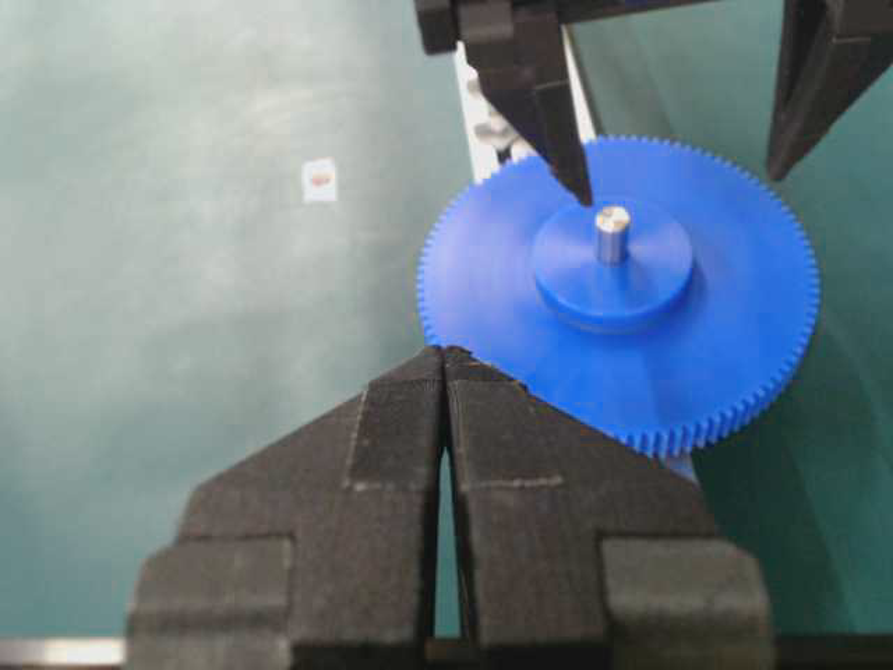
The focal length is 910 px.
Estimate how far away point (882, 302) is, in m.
0.38
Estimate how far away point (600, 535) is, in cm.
8.5
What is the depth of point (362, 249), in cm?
43.0
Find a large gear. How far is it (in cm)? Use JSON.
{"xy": [671, 362], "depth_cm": 30.9}
